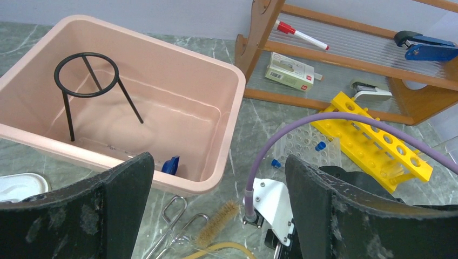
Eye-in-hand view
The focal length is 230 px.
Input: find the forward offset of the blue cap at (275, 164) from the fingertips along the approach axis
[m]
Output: That'd be 0.163 meters.
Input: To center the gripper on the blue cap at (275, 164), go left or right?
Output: Right, that's it.
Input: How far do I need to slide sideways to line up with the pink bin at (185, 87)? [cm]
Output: 7.5 centimeters to the left, more or less.
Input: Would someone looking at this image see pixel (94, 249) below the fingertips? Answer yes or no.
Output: Yes.
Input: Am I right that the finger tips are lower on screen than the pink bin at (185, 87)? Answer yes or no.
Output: Yes.
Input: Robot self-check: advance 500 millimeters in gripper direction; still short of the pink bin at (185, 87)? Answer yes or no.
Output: no
